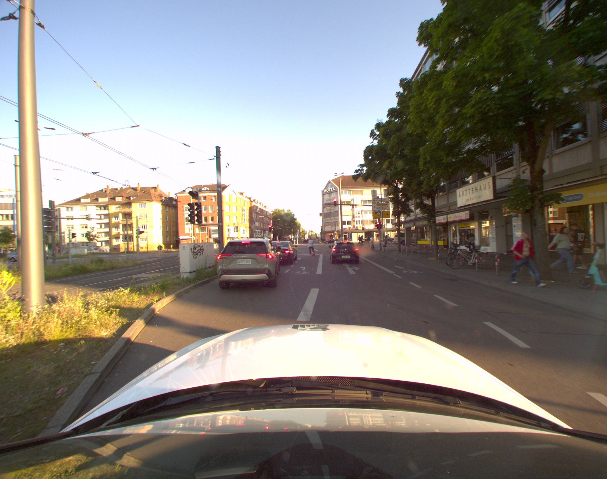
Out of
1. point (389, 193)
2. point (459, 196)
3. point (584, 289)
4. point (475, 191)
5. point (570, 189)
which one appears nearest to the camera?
point (584, 289)

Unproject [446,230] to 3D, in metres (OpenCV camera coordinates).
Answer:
(13.21, -0.67, 21.67)

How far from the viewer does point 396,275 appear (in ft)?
31.3

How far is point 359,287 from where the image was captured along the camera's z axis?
7.38m

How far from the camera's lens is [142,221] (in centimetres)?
6801

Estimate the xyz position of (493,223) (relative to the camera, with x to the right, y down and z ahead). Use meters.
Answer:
(12.14, -0.98, 14.87)

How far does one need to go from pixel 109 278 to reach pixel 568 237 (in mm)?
19283

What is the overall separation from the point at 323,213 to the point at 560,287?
67.8 metres

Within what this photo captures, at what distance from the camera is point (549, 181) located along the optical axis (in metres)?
11.2

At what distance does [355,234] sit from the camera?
227ft

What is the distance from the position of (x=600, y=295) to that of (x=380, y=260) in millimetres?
10705

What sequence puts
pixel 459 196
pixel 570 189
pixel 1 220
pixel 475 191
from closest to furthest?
pixel 570 189
pixel 475 191
pixel 459 196
pixel 1 220

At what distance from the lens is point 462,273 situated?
900 centimetres

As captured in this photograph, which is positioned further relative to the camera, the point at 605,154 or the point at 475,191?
the point at 475,191

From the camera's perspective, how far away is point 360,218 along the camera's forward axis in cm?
6878

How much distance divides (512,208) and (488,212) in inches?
420

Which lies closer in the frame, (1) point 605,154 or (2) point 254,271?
(2) point 254,271

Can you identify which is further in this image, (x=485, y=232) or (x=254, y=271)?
(x=485, y=232)

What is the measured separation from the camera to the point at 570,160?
1017cm

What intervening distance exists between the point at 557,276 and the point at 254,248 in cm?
1027

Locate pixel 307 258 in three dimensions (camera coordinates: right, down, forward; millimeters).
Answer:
(-16, 1609, 18272)

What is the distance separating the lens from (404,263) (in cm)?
1350

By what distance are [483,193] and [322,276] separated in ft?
36.6
